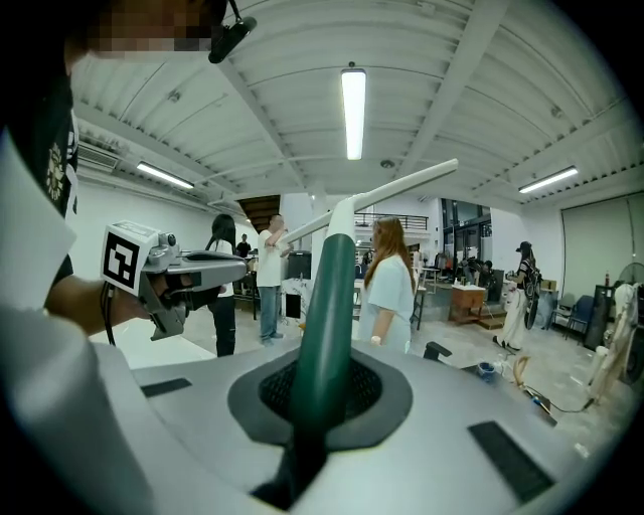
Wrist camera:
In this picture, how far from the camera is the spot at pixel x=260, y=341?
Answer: 197.3 centimeters
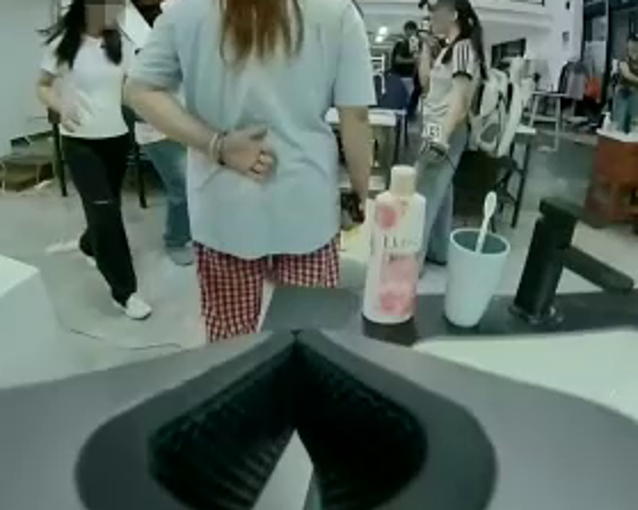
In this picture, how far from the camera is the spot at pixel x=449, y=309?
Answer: 50.3 centimeters
